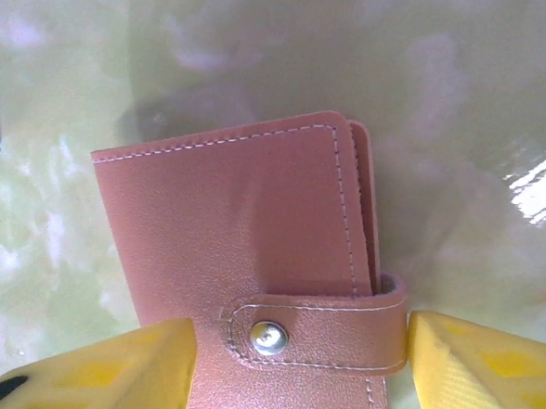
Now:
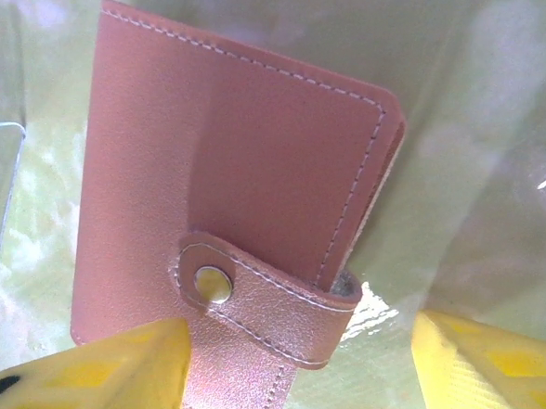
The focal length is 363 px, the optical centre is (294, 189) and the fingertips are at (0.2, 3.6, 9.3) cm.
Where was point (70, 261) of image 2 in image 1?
[48, 267]
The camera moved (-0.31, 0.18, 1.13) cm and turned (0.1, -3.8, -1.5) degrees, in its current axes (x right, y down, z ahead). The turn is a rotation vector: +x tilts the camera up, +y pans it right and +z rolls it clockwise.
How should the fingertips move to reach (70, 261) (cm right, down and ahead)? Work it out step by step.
In image 1: (48, 267)
Lens distortion: small
With the camera's turn undone = (48, 267) rotated by (-0.1, 3.8, 1.5) degrees = (80, 259)
Disparity in x = 80 - 70 = 10 px
Pixels from centre = 80 - 294 = -214 px
Depth = (focal length * move right - pixels from centre * move ahead) / disparity = (363 * (-0.31) - (-214) * 1.13) / 10 = (-112.53 - (-241.82)) / 10 = 129.29 / 10 = 12.9 cm
Right of the camera = (x - centre x) * depth / focal length = (70 - 294) * 12.9 / 363 = -8.0 cm
Down from the camera = (y - centre y) * depth / focal length = (261 - 189) * 12.9 / 363 = 2.6 cm
Offset = (right, down, depth) - fingertips = (-8.0, 2.6, 12.9) - (0.2, 3.6, 9.3) = (-8.2, -1.0, 3.6) cm
If I closed now, would that point be between the fingertips? no
